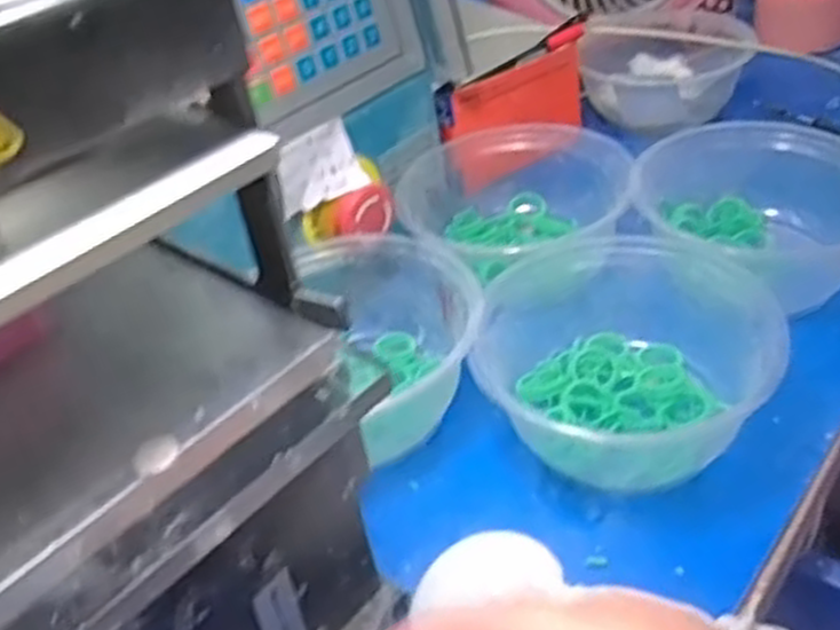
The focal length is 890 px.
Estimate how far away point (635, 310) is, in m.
0.39
